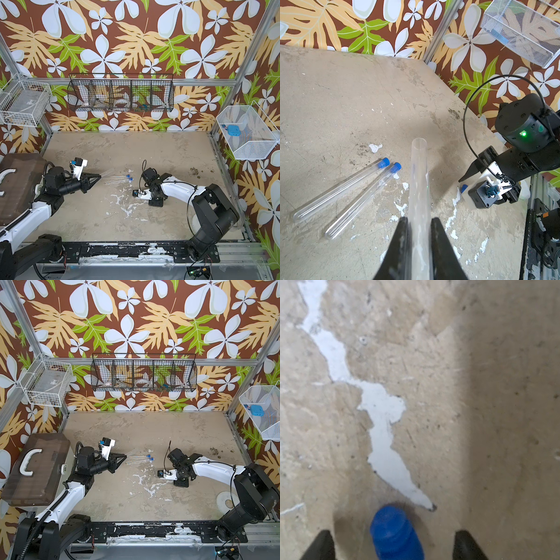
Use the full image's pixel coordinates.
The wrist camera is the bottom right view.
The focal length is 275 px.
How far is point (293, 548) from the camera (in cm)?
10.4
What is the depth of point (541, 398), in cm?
9.2
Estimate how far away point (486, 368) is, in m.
0.09
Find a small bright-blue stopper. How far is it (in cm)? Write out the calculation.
Pixel: (396, 545)
Edges: (375, 552), (416, 534)
Apparent size = sqrt((416 - 375)**2 + (552 - 534)**2) = 45 px
Physical size ~ 1.5 cm
Depth = focal length * physical size / apparent size = 275 * 1.5 / 45 = 9.2 cm
